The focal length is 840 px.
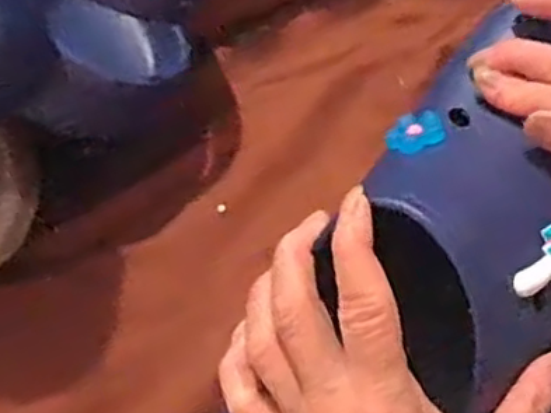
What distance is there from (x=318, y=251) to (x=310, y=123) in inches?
5.57

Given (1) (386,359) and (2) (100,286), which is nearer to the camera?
(1) (386,359)

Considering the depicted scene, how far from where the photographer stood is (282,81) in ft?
1.517

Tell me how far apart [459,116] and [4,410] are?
285 mm

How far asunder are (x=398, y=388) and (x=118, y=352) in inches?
8.24

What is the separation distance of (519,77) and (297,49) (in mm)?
150

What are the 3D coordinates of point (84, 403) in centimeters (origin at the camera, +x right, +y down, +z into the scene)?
(-9.7, 10.4, 48.1)

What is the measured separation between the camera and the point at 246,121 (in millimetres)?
461

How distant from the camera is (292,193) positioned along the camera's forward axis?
1.496 feet

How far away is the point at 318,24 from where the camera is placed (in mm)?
465

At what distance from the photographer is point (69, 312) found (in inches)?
18.95

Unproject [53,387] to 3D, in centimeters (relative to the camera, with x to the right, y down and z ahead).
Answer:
(-11.3, 9.4, 48.1)

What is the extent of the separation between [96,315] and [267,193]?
11.3 centimetres

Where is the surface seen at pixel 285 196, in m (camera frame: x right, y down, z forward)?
(0.006, -0.006, 0.455)

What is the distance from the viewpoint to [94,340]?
482 mm

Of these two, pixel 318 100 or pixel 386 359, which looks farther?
pixel 318 100

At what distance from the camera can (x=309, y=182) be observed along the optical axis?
457mm

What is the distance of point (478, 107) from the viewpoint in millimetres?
363

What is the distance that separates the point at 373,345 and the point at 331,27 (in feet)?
0.687

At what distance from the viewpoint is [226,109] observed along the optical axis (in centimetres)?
46.6
